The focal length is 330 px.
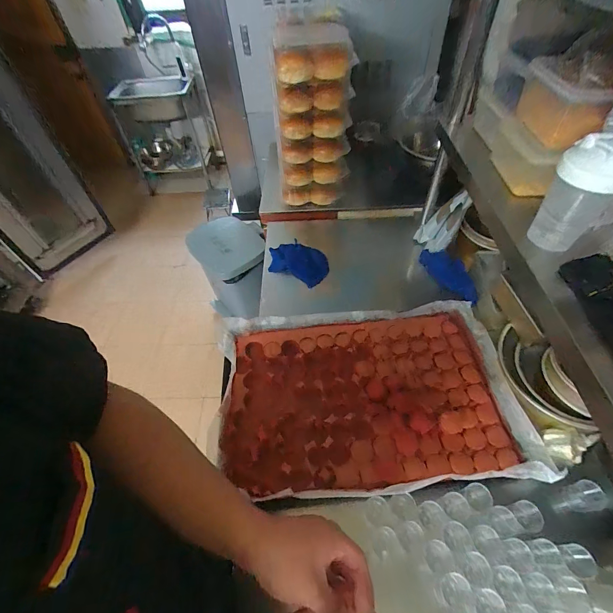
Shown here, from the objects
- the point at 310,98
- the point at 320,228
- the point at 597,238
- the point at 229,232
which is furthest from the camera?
the point at 229,232

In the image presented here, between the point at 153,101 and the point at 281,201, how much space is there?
1.472m

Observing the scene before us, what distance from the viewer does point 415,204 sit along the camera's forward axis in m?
1.100

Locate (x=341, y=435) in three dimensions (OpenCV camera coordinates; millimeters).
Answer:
(71, 261, 665)

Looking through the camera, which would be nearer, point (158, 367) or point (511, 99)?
point (511, 99)

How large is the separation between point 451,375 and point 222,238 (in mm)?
1167

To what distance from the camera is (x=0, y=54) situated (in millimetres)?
1391

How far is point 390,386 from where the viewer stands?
28.13 inches

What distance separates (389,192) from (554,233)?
629mm

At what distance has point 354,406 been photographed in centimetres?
69.9

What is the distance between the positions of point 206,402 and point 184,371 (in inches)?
8.45

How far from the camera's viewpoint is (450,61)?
1.279 metres

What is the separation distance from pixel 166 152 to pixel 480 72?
234.7cm

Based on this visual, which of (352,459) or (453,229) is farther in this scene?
(453,229)

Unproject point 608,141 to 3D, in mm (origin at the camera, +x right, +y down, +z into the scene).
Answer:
(414, -226, 449)

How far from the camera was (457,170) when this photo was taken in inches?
37.28

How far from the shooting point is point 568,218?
0.514 m

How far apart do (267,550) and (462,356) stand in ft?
1.967

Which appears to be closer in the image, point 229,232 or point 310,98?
point 310,98

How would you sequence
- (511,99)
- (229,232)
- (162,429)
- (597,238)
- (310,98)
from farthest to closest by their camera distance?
1. (229,232)
2. (310,98)
3. (511,99)
4. (597,238)
5. (162,429)

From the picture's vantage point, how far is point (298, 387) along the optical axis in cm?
72.7

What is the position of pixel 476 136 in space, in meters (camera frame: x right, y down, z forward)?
(0.434, -0.434, 0.838)

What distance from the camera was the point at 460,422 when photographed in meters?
0.660
